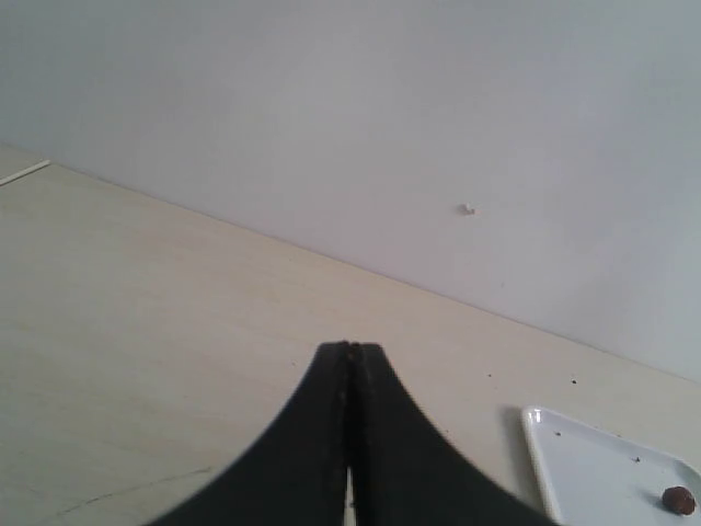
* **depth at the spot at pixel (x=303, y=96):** 25 in
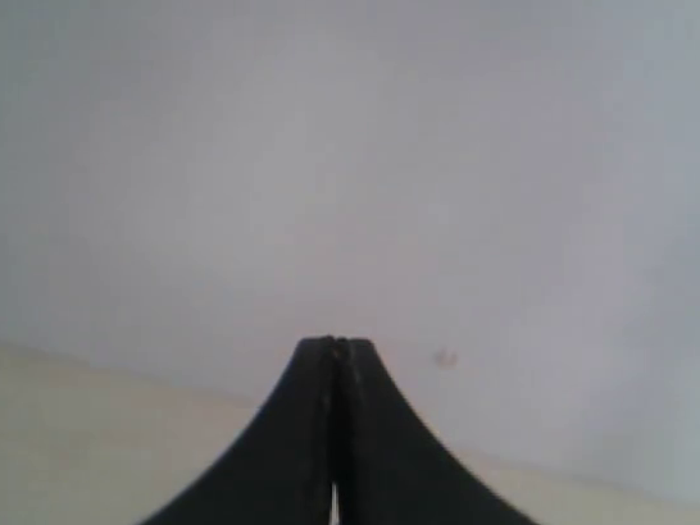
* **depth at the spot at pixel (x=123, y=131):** 22 in
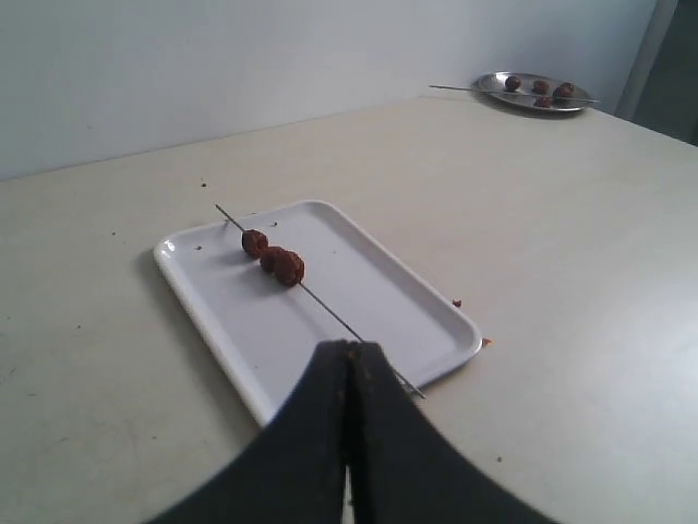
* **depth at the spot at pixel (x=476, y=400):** 15 in
